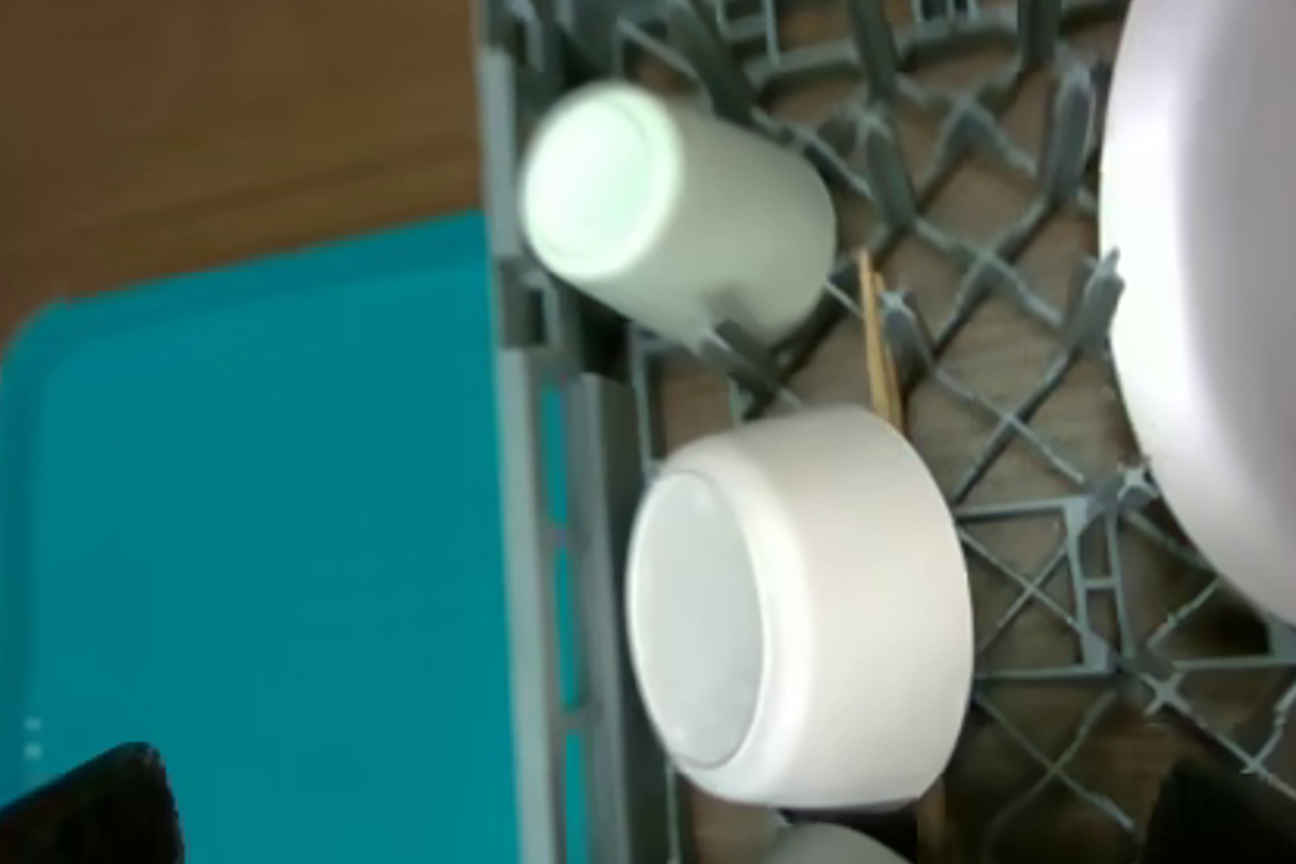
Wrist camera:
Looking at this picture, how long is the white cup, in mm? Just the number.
106
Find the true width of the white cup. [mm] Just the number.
64
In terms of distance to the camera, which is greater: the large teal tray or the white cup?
large teal tray
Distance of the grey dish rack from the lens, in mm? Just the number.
299
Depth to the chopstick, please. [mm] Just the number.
332
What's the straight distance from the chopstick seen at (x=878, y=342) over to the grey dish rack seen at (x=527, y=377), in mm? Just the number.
116
